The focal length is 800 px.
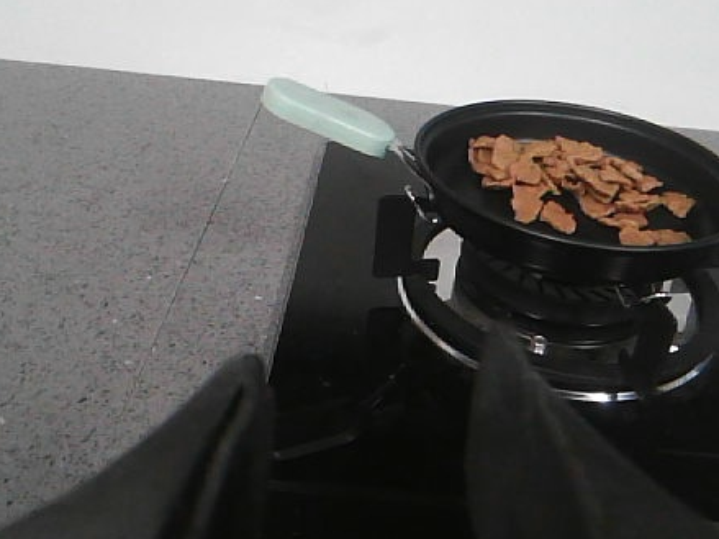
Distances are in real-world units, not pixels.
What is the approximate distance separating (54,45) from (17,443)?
0.432m

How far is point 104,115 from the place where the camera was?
24.14 inches

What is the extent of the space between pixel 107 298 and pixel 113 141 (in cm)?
18.7

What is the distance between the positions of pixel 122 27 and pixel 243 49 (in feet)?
0.327

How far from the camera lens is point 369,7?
25.19 inches

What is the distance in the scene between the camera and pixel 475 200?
0.410 meters

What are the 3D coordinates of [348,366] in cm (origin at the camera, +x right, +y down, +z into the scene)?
(-0.6, 4.7, 39.8)

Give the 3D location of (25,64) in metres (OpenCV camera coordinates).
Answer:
(-0.280, -0.172, 0.680)

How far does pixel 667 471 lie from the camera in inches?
13.97

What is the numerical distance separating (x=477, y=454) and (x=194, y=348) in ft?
0.964

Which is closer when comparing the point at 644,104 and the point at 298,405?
the point at 298,405

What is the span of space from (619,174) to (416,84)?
291mm

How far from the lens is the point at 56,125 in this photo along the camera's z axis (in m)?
0.594

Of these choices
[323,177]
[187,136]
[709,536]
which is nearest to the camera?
[709,536]

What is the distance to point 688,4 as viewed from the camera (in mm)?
620

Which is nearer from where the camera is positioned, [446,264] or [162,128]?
[446,264]

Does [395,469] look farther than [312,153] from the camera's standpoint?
No

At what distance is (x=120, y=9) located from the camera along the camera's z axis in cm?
65.4

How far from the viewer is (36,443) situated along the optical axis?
350 mm

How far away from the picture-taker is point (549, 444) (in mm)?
98

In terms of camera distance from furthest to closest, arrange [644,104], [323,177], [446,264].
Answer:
[644,104] → [323,177] → [446,264]

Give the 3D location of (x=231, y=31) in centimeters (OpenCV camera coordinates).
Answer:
(-10.5, -19.6, 65.9)

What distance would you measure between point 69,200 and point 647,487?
47.8cm
